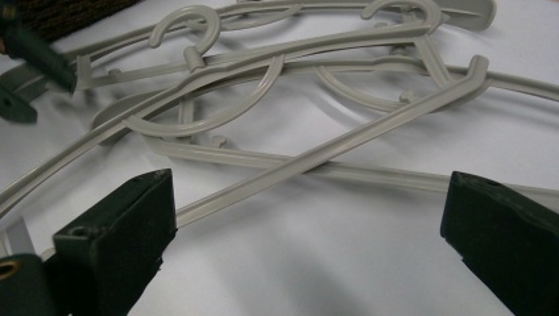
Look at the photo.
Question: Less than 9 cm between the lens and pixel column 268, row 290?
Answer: No

